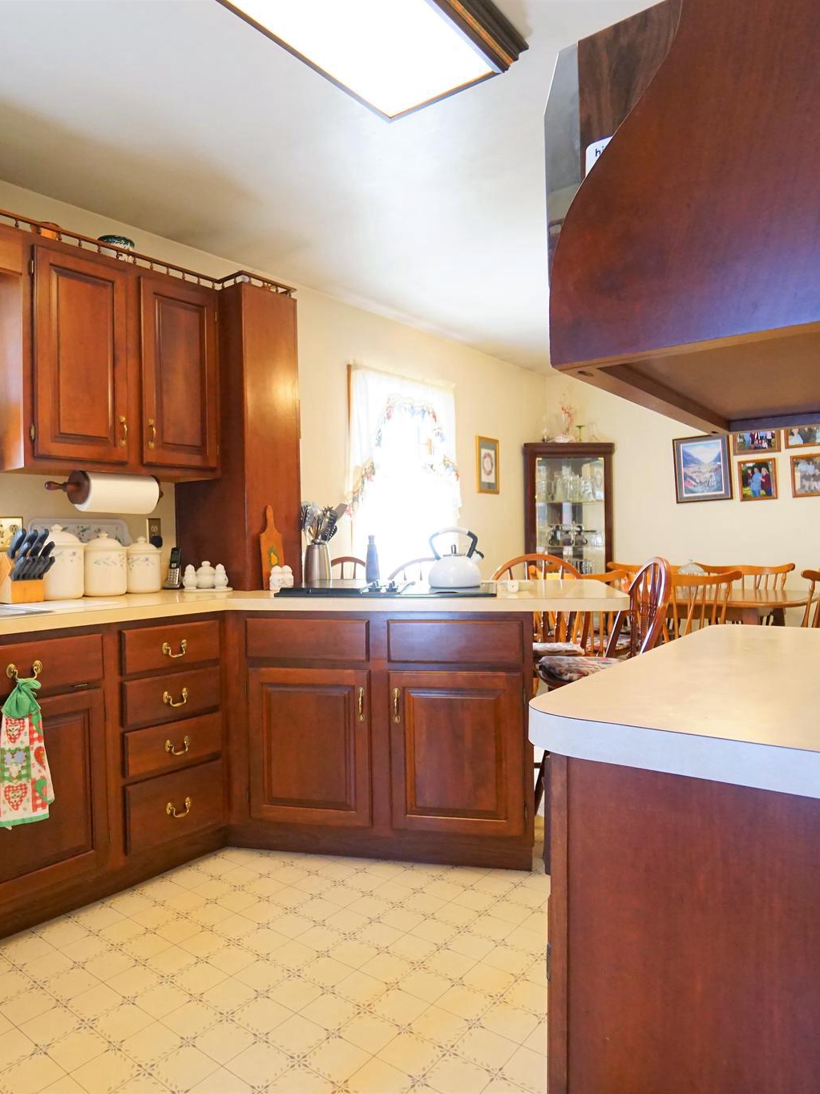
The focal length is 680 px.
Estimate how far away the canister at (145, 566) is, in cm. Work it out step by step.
Edges: (145, 539), (145, 593)
Real size ≈ 22.0 cm
Size in pixels = 593 - 539 = 54 px
Distance from the camera = focal length · real size / size in pixels = 680 · 22.0 / 54 = 277.0 cm
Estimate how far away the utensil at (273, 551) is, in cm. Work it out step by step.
Edges: (269, 505), (269, 587)
Real size ≈ 33.4 cm
Size in pixels = 587 - 505 = 82 px
Distance from the camera = focal length · real size / size in pixels = 680 · 33.4 / 82 = 277.0 cm
